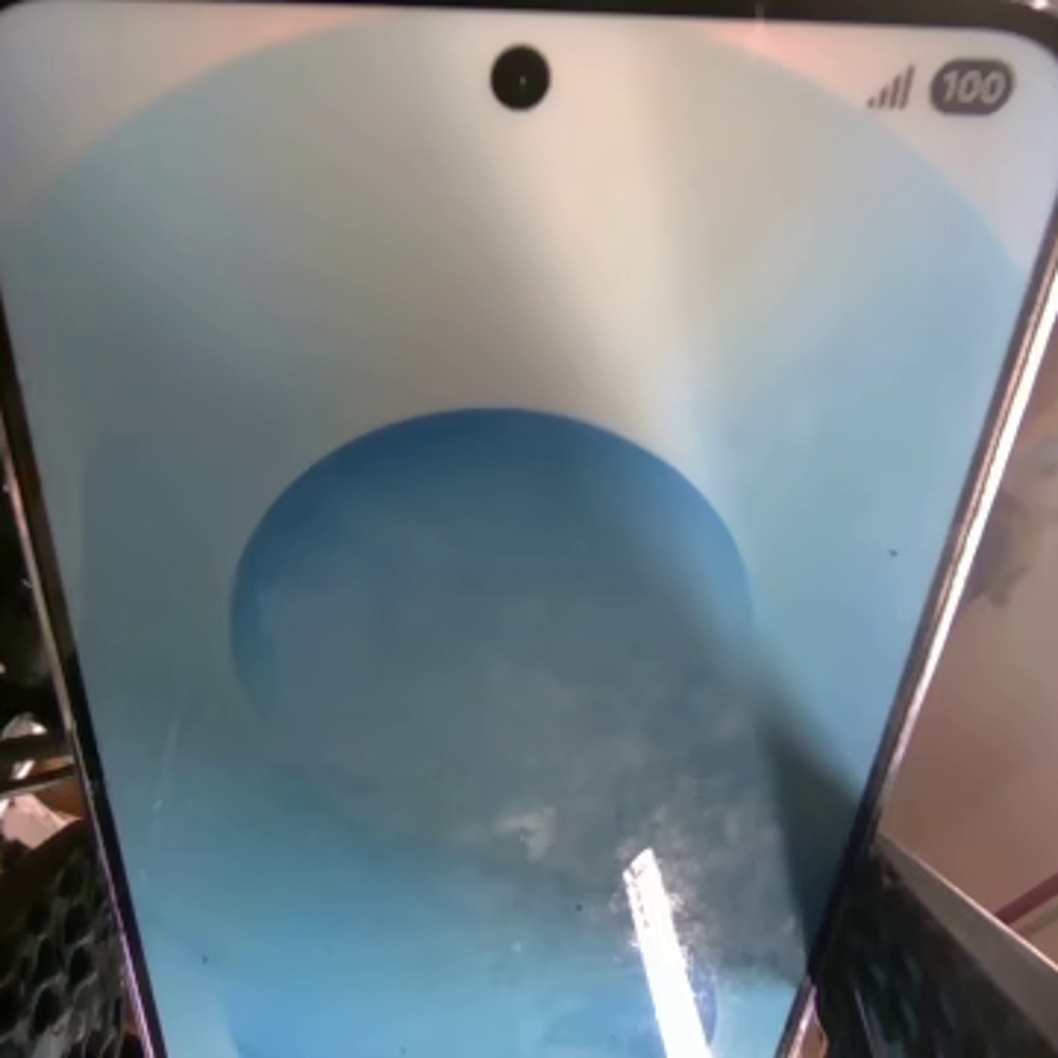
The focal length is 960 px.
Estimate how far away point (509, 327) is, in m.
0.07
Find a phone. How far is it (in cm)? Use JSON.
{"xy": [515, 304], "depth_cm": 6.5}
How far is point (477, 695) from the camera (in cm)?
7.8
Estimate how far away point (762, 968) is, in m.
0.09
